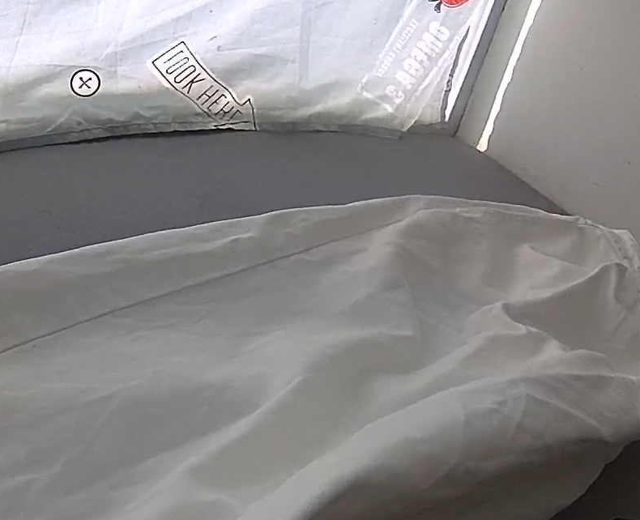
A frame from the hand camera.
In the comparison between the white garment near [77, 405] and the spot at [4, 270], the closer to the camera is the white garment near [77, 405].
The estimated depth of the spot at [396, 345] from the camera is 13.2 inches.
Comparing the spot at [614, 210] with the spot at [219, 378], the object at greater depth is the spot at [614, 210].
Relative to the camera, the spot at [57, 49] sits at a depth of 19.2 inches.
